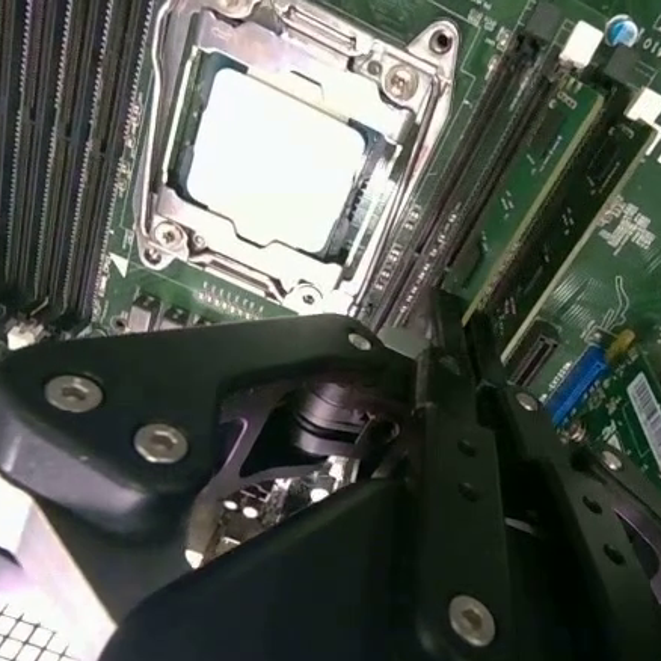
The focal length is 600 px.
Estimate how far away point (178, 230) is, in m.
0.180
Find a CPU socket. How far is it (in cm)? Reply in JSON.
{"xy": [293, 129], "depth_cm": 15.9}
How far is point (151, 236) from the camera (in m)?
0.183
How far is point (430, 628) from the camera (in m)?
0.060
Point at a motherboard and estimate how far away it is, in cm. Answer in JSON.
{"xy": [648, 181], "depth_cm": 16.5}
